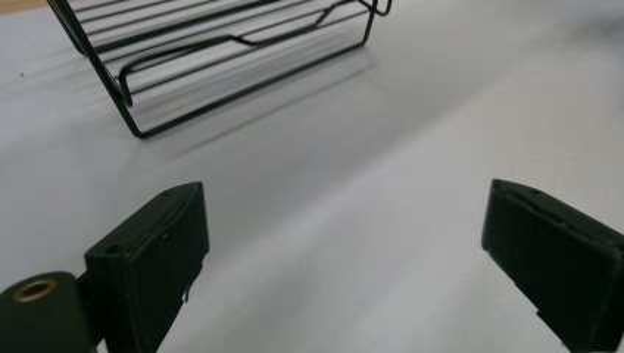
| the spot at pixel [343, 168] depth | 0.19 meters |
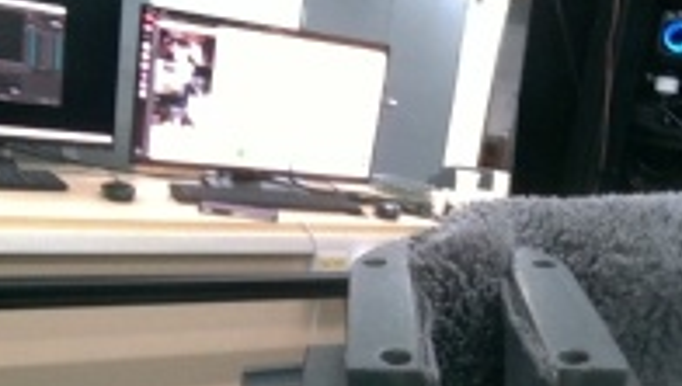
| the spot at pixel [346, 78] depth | 1.92 meters |
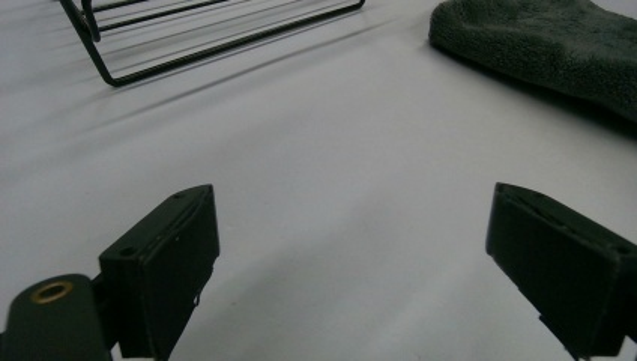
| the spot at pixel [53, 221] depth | 0.13 meters |
